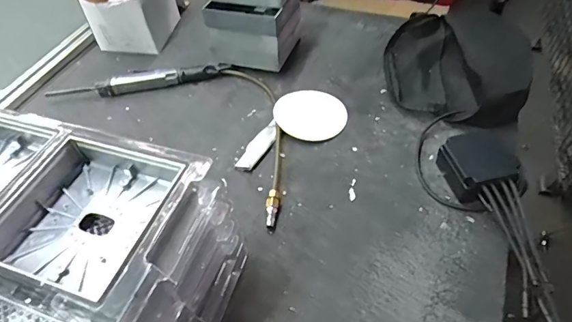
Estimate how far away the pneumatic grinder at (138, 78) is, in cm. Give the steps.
Edges: (46, 97), (231, 66)
Real span ≈ 34.3 cm
Apparent span = √((231 - 46)² + (97 - 66)²) = 188 px
Focal length ≈ 400 px
Depth = focal length · real span / apparent span = 400 · 34.3 / 188 = 73.0 cm
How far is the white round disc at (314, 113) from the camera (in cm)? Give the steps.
Edges: (273, 115), (348, 115)
Real span ≈ 12.3 cm
Apparent span = 348 - 273 = 75 px
Depth = focal length · real span / apparent span = 400 · 12.3 / 75 = 65.6 cm
